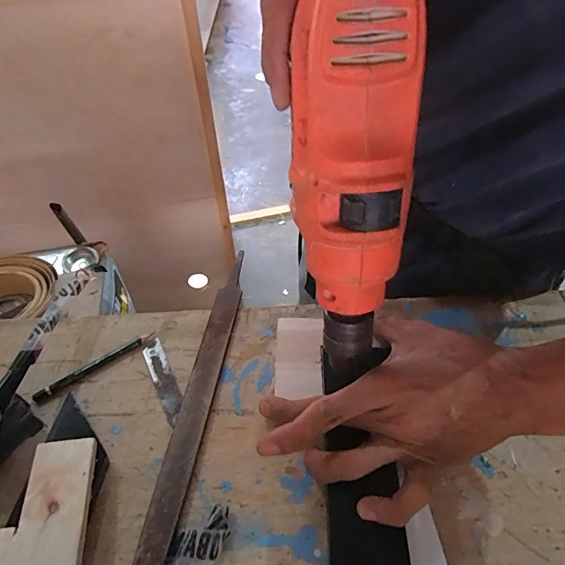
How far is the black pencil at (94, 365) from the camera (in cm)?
36.0
